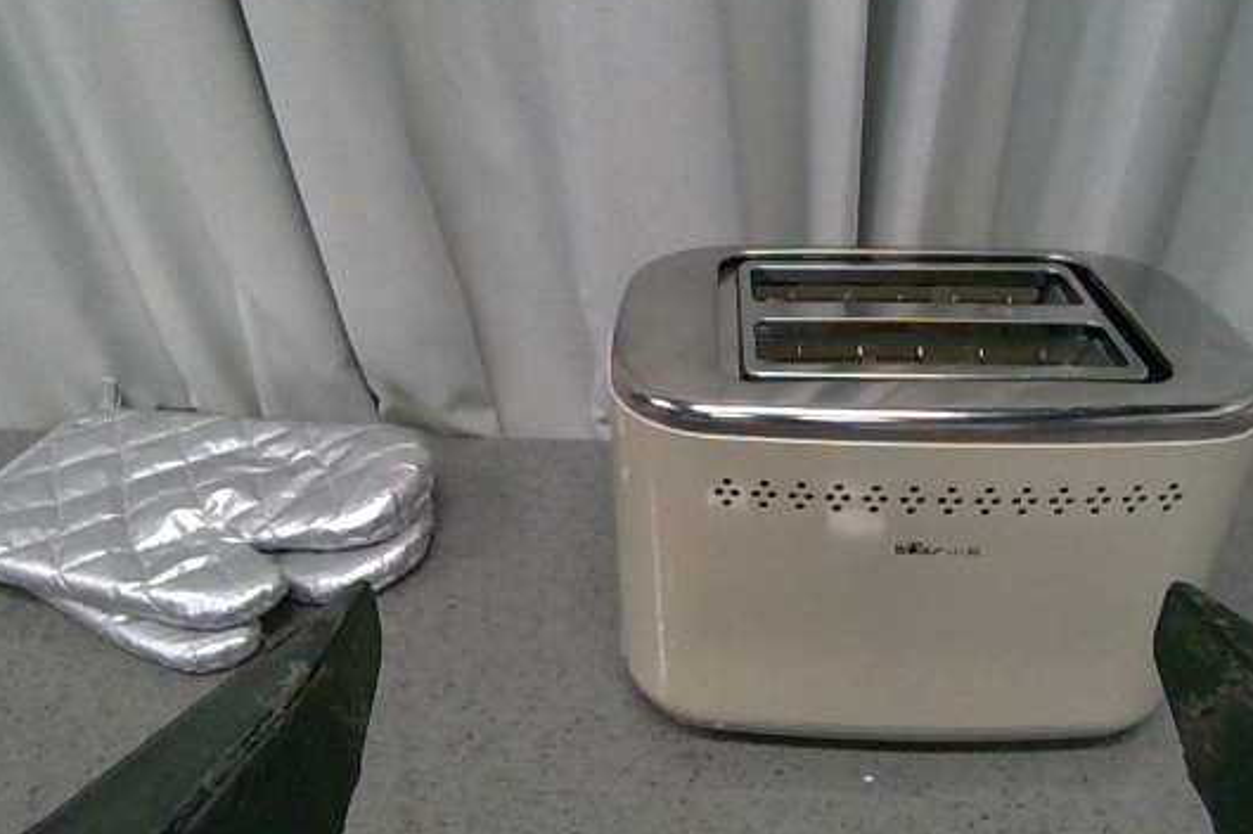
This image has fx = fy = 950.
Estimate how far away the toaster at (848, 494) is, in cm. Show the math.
Actual size ≈ 23.2 cm
Edge pixels: (614, 494), (1237, 494)
Apparent size = 1237 - 614 = 623 px
Distance from the camera = focal length × actual size / apparent size = 950 × 23.2 / 623 = 35.4 cm
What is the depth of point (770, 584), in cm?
36.4
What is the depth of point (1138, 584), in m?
0.36
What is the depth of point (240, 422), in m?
0.58
